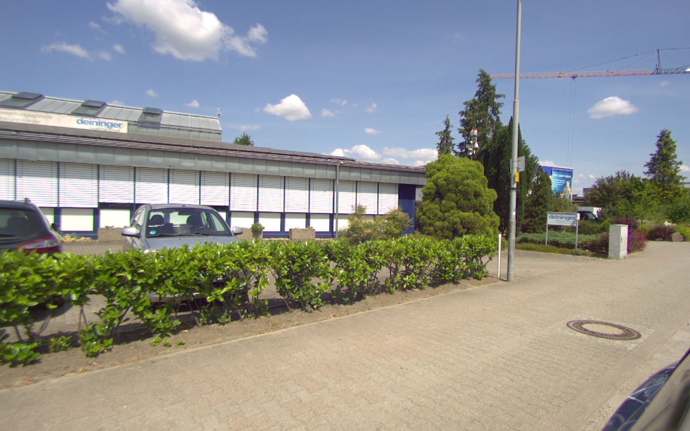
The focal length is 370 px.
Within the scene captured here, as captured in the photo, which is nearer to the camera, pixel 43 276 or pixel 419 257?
pixel 43 276

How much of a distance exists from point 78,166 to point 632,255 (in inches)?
755

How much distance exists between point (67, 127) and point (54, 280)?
1566 cm

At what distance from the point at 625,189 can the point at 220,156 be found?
3846 centimetres

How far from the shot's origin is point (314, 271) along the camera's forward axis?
8.50 m

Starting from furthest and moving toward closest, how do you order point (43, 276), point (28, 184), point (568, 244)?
point (568, 244)
point (28, 184)
point (43, 276)

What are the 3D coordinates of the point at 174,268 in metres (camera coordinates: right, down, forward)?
(-1.88, 0.56, 4.05)

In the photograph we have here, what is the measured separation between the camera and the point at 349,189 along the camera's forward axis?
16.8 meters

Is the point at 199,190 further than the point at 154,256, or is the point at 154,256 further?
the point at 199,190

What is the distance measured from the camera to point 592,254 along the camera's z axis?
494 inches

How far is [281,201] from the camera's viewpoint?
15.6 m

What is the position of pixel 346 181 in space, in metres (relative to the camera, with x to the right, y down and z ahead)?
(0.08, -1.48, 16.83)

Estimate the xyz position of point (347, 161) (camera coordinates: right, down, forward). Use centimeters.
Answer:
(13, -230, 1628)

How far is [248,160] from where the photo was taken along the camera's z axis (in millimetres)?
14620

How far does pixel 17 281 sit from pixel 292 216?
41.7 feet

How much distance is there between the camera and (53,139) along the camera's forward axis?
39.2 ft

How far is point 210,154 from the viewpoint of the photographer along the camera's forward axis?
46.1 feet

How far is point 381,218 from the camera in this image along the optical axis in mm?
14728

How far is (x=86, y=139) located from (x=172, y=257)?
11.1 meters

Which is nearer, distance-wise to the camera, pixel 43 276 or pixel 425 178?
pixel 43 276

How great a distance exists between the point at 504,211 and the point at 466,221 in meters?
3.64

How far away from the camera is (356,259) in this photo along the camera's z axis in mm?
5629

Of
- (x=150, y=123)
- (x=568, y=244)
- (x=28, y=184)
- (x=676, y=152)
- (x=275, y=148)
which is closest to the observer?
(x=28, y=184)
